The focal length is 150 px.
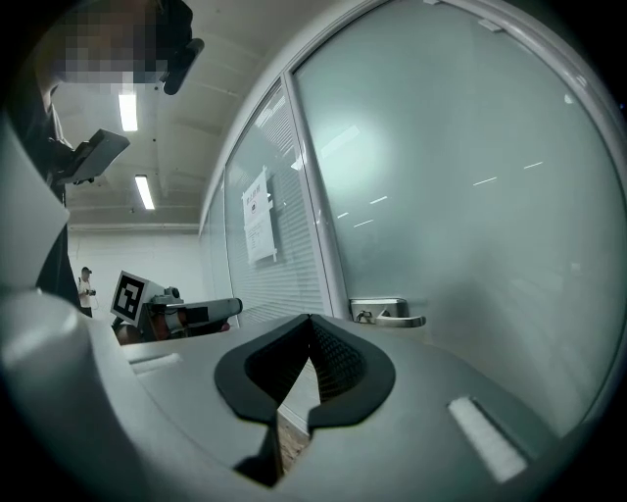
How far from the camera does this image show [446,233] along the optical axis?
250 mm

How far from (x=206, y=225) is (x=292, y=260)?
267.8cm

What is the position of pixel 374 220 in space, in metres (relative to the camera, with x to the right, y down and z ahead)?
(0.154, -0.071, 0.362)

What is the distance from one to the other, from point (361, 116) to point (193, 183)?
4.465 metres

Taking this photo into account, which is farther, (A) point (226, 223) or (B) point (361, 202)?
(A) point (226, 223)

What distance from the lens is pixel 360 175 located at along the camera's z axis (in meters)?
0.380

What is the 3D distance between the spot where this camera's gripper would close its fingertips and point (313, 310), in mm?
440

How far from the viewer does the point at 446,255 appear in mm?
252

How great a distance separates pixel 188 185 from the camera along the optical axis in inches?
120.47

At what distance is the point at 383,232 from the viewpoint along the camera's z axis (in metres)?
0.349

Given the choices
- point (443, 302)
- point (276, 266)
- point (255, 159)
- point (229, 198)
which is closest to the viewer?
point (443, 302)

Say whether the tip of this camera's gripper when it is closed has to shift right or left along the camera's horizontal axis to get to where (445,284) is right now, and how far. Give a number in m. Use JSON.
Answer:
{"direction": "right", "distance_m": 0.288}

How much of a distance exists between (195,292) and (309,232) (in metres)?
4.855

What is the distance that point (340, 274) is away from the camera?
0.429 m

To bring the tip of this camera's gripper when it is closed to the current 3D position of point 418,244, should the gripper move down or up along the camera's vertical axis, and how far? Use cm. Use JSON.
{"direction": "up", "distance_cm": 5.9}

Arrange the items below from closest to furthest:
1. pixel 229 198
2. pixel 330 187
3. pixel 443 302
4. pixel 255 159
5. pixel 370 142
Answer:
pixel 443 302, pixel 370 142, pixel 330 187, pixel 255 159, pixel 229 198

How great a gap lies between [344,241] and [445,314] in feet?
1.043

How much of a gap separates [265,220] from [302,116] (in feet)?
1.615

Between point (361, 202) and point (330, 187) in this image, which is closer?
point (361, 202)

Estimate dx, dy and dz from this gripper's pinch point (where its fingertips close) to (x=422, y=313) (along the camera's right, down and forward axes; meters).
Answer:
(0.260, 0.101, 0.178)

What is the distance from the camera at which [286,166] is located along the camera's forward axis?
1.918 ft

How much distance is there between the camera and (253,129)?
0.850 m

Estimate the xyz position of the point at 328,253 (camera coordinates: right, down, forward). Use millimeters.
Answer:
(41, 17, 428)

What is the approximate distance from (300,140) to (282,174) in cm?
16.4

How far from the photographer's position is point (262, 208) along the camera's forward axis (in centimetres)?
69.7

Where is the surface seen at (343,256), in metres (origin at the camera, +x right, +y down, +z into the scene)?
(0.085, 0.026, 0.433)

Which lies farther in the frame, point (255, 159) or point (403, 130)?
point (255, 159)
